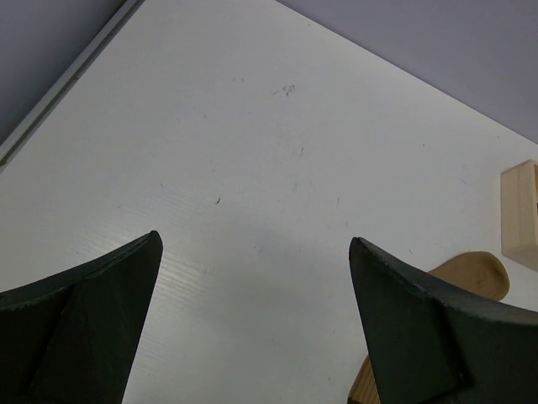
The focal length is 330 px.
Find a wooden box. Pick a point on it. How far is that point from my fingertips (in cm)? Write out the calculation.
Where the fingertips would meet: pixel (254, 243), depth ≈ 14.9 cm
Wooden box: pixel (518, 180), depth ≈ 53.9 cm
Forward = object depth - fingertip depth = 53.9 - 14.9 = 39.0 cm
Right of the fingertips ≈ 42.1 cm
Down from the fingertips ≈ -5.7 cm
Straight-line distance = sqrt(forward^2 + right^2 + down^2) = sqrt(39.0^2 + 42.1^2 + (-5.7)^2) = 57.7 cm
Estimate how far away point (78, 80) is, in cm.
41.1
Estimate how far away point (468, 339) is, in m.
0.06
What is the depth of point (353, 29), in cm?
56.5
